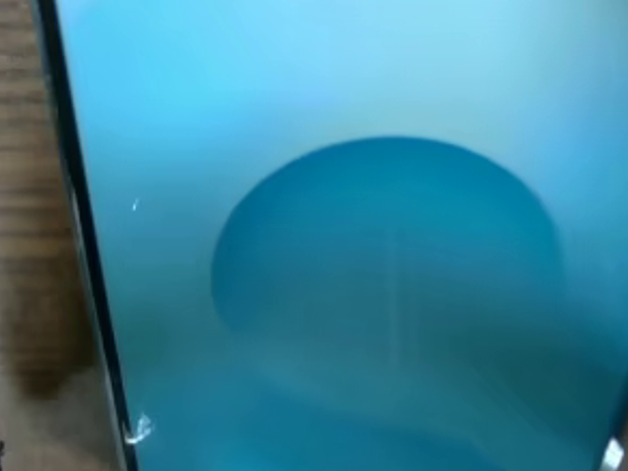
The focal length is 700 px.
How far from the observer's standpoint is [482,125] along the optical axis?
0.07 metres

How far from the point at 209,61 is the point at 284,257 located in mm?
25

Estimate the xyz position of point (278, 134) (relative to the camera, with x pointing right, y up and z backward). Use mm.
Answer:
(-4, 11, -74)

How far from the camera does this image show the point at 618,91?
0.235 feet

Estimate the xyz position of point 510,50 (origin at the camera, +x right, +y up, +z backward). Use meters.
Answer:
(0.020, 0.019, -0.069)

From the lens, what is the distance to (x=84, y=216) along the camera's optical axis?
84 mm

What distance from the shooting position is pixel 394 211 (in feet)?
0.26

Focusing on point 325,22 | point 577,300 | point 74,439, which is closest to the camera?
point 325,22

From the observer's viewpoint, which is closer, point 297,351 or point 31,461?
point 297,351

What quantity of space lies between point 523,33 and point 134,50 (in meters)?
0.04

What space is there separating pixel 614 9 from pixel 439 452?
2.60 inches

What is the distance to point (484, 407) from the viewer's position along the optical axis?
3.84 inches

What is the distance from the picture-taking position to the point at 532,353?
0.303 ft

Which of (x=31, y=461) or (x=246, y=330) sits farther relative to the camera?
(x=31, y=461)

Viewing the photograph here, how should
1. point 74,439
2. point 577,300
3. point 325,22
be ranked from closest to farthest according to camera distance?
point 325,22
point 577,300
point 74,439

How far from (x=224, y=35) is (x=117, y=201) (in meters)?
0.02

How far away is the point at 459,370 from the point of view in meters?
0.09

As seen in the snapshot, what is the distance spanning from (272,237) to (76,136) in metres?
0.02

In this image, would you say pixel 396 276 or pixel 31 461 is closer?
pixel 396 276

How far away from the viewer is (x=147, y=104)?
7.3 centimetres

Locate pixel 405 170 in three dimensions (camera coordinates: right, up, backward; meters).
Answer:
(0.010, 0.007, -0.076)

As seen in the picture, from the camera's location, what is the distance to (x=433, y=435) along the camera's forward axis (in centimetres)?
10.1
